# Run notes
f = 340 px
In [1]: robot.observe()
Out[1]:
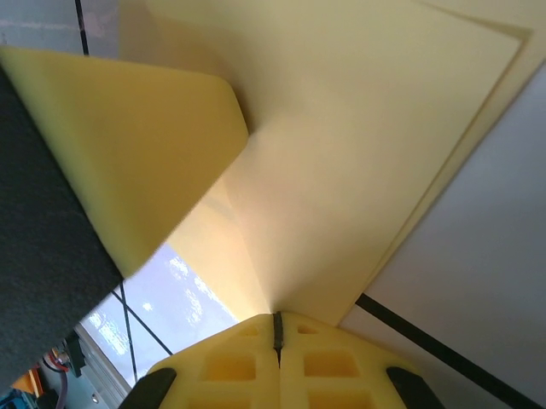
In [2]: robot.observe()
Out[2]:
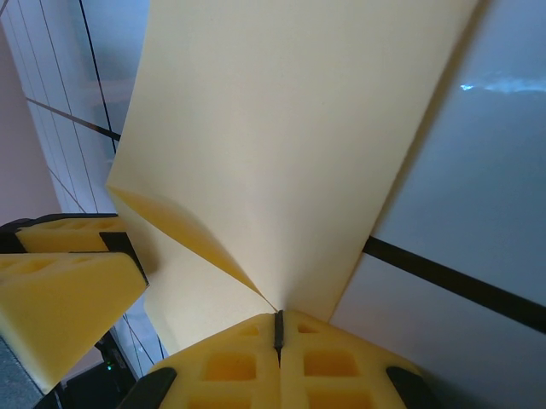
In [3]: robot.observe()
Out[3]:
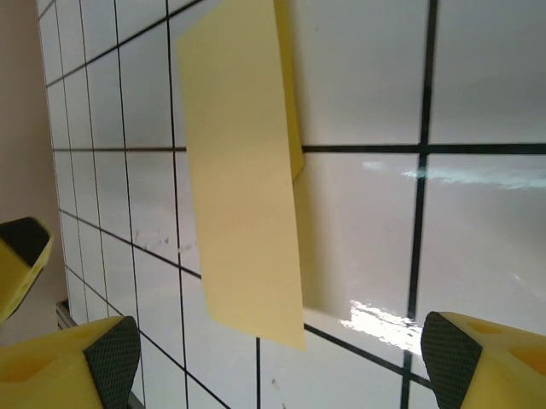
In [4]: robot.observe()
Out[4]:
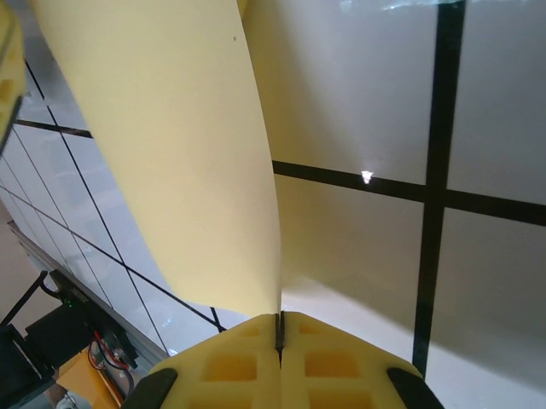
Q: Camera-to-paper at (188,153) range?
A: 0.106 meters
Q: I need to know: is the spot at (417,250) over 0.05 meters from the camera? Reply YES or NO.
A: YES
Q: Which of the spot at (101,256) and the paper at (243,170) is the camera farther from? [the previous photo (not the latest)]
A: The spot at (101,256)
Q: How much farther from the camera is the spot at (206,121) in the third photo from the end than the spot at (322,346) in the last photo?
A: 0.022 meters
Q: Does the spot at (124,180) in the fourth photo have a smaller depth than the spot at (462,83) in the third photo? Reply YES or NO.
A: NO
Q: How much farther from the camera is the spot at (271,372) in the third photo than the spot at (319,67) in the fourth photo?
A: 0.151 meters
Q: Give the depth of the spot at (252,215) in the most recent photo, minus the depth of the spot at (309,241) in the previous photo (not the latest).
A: -0.083 meters
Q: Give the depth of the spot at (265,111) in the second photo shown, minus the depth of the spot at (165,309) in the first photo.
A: -0.071 meters
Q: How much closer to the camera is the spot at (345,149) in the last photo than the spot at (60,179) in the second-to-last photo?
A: 0.466 meters
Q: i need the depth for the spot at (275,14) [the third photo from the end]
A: 0.065 meters
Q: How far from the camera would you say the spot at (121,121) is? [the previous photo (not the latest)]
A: 0.342 meters
